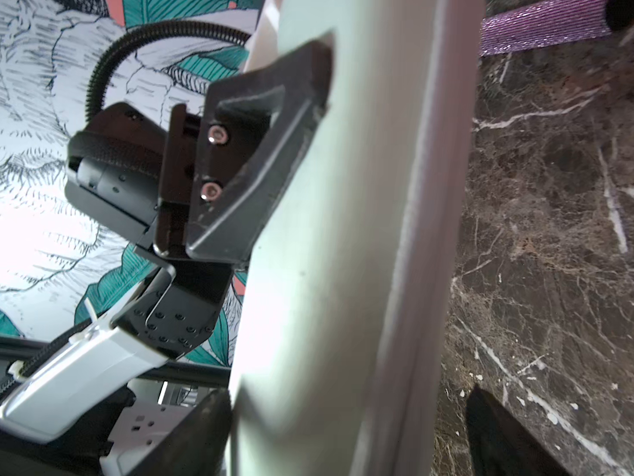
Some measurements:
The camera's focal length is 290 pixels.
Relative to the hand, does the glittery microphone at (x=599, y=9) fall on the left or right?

right

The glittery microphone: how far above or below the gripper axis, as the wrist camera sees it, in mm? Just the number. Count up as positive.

132

